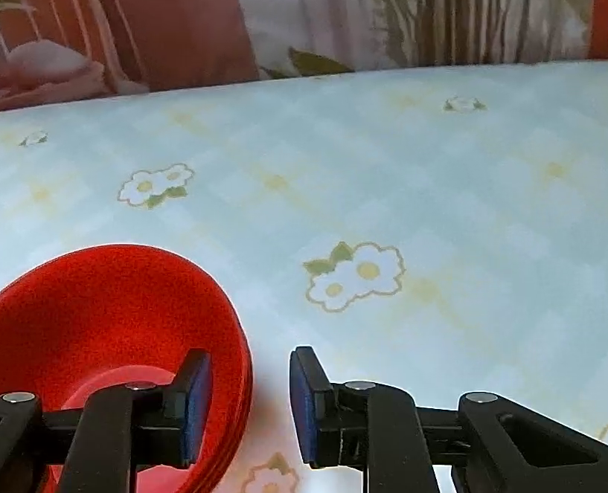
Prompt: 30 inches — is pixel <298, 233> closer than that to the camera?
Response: Yes

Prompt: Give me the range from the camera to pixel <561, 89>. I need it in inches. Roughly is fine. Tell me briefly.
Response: From the viewpoint of this photo, pixel <561, 89> is 13 inches away.

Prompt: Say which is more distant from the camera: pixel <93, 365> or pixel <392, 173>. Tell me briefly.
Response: Of pixel <93, 365> and pixel <392, 173>, the camera is farther from pixel <392, 173>.

